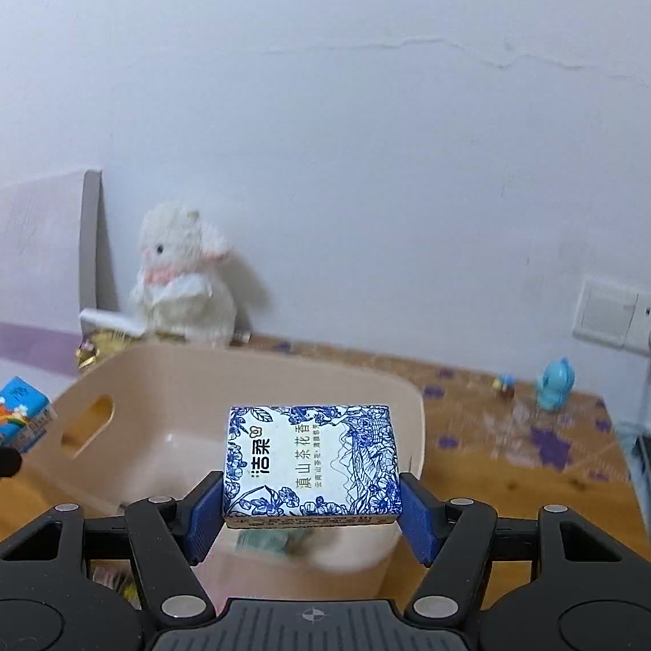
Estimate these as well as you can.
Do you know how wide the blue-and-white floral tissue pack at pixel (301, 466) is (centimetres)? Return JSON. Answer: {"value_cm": 5.6}
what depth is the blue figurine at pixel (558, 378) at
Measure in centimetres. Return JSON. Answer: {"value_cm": 50.6}
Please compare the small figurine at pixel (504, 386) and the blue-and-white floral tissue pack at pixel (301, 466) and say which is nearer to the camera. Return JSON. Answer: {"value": "blue-and-white floral tissue pack"}
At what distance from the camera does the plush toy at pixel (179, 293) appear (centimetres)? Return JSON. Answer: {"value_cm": 55.3}
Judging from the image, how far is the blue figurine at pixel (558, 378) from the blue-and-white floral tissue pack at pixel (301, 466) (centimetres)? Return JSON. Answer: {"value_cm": 49.6}
